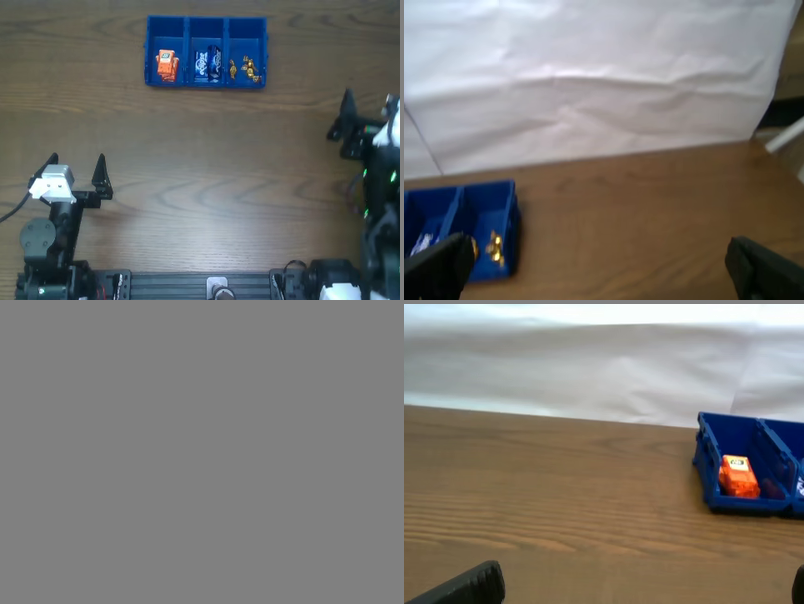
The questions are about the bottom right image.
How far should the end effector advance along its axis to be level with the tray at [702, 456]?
351 mm
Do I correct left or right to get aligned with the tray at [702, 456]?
right
